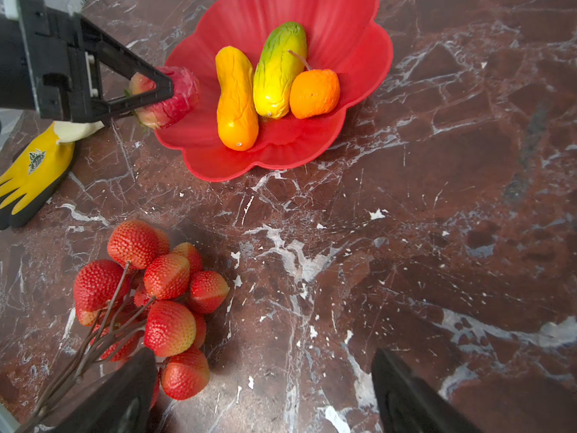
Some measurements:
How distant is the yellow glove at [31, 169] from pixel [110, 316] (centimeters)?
34.5cm.
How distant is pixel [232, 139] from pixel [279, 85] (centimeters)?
6.8cm.
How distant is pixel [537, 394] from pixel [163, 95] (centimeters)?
34.5cm.
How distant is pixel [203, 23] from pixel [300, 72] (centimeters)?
15.4cm.
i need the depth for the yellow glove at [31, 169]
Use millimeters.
344mm.
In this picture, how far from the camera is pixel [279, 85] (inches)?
9.6in.
